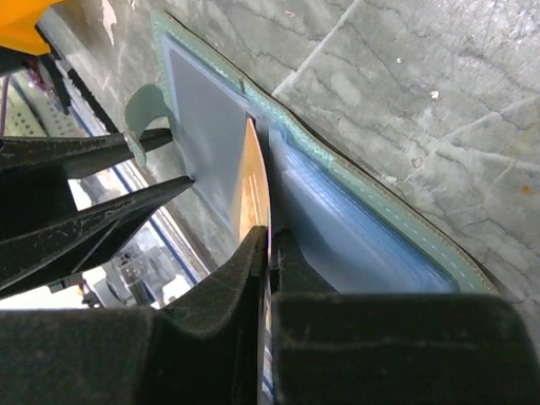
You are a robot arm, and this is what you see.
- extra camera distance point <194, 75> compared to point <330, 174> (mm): 39
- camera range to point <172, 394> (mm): 42
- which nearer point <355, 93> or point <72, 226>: point <355, 93>
